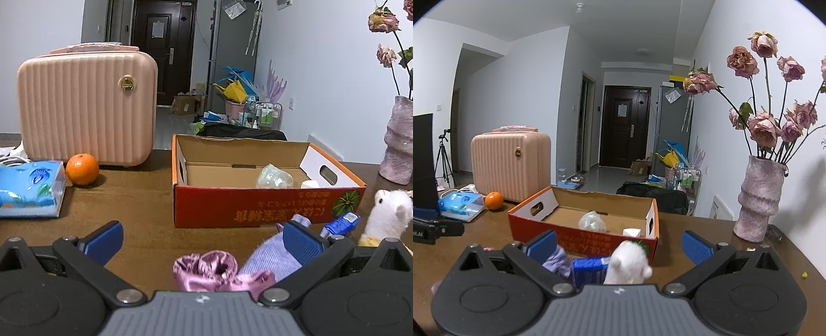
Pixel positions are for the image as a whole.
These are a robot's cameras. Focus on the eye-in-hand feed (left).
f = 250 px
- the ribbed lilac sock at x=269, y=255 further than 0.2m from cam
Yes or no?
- yes
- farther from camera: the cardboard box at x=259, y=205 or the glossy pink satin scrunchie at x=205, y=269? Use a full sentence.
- Looking at the cardboard box at x=259, y=205 and the glossy pink satin scrunchie at x=205, y=269, the one further back is the cardboard box.
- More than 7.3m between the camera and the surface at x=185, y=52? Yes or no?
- no
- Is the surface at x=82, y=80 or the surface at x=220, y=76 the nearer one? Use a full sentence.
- Of the two, the surface at x=82, y=80 and the surface at x=220, y=76, the one nearest the camera is the surface at x=82, y=80.
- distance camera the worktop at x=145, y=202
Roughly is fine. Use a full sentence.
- From where the picture was taken, the worktop at x=145, y=202 is about 0.41m away.
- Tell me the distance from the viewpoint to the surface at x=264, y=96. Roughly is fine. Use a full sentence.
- The camera is separated from the surface at x=264, y=96 by 2.51m.
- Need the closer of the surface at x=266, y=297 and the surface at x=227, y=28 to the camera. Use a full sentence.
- Weighing the surface at x=266, y=297 against the surface at x=227, y=28 for camera distance, the nearer is the surface at x=266, y=297.
